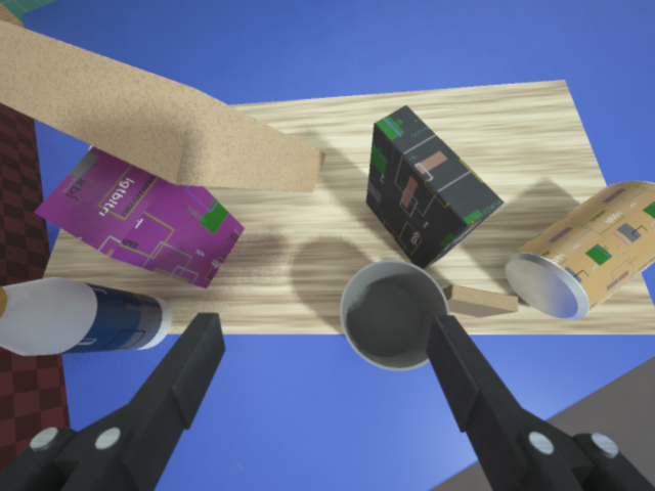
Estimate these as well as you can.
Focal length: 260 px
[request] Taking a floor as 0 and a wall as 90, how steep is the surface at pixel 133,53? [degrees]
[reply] 0 deg
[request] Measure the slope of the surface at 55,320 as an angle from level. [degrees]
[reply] 65 deg
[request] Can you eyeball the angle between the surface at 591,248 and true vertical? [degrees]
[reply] 77 deg
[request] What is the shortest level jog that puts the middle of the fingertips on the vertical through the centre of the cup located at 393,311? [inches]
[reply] 1.7 in
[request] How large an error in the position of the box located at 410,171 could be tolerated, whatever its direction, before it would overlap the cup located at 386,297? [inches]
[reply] 0.8 in
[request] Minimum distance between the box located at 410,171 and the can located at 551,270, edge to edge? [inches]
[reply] 1.9 in
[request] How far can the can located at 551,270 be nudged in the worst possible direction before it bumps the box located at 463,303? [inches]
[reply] 1.3 in
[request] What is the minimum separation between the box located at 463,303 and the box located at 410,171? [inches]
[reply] 1.0 in
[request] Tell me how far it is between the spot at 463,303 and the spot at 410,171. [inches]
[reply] 4.3 in
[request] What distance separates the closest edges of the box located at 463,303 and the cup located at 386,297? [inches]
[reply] 0.3 in
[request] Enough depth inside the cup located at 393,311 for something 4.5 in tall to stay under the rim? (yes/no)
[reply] no
